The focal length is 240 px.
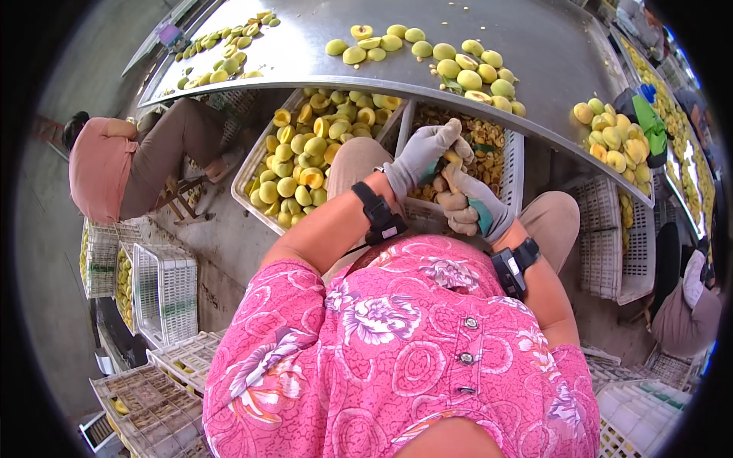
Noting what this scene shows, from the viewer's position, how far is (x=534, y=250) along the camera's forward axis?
0.297 meters

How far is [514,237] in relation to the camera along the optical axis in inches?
12.37

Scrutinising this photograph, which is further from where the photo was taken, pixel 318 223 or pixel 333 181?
pixel 333 181

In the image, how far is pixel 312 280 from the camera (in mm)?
273

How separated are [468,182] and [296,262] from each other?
262 mm

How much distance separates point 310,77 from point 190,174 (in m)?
1.112

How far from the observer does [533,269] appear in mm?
294

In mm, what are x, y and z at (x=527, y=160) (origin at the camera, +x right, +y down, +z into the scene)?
(781, -373, 962)

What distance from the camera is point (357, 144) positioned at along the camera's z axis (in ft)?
1.495

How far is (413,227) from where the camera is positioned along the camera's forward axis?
854 millimetres

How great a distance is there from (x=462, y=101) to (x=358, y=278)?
0.398 m

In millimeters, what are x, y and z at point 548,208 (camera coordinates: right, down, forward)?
(332, -48, 351)

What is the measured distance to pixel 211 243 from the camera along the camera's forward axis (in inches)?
38.83

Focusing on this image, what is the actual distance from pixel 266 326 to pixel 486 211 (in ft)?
1.035

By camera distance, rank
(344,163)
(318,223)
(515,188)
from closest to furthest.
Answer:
(318,223), (344,163), (515,188)

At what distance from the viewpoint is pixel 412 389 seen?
141 millimetres

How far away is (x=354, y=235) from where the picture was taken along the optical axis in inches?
13.56

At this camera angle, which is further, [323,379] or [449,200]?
[449,200]

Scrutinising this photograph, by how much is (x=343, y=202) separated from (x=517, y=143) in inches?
22.34

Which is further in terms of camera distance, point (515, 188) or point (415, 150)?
point (515, 188)

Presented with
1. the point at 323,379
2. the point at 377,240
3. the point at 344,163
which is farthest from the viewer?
the point at 344,163

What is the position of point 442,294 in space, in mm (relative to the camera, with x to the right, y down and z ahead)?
(82, 72, 262)

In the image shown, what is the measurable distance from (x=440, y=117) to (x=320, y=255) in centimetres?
66.9
